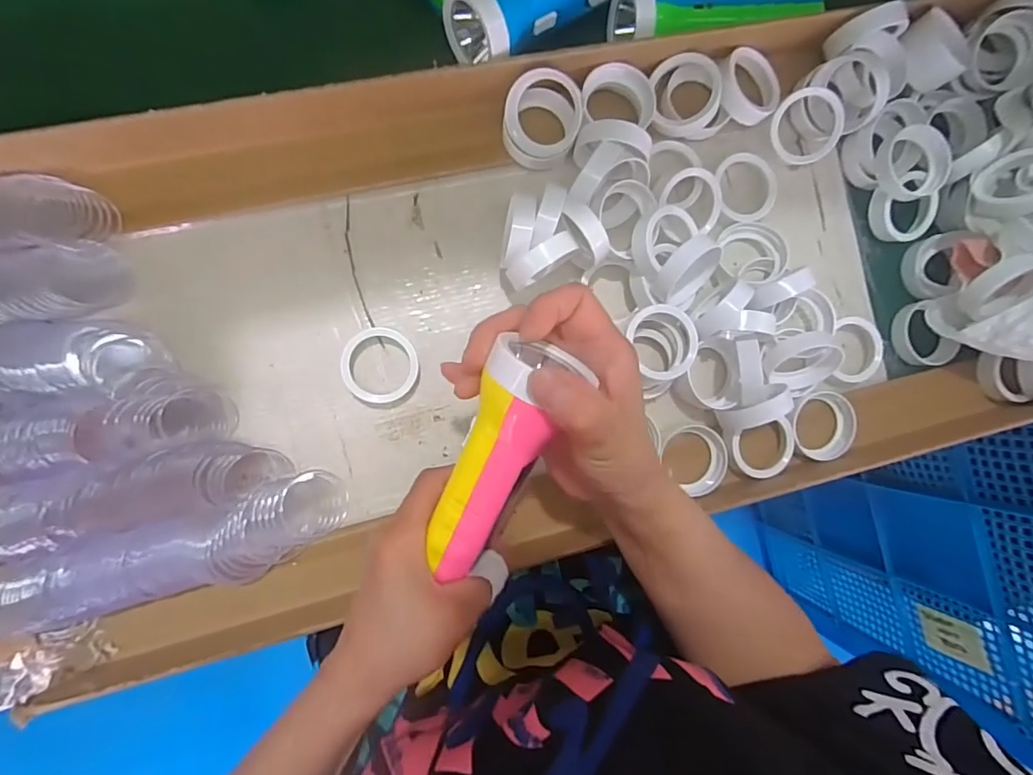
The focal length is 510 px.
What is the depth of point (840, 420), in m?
0.396
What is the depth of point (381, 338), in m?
0.359
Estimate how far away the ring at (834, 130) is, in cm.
39.7
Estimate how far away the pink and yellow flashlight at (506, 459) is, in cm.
25.6
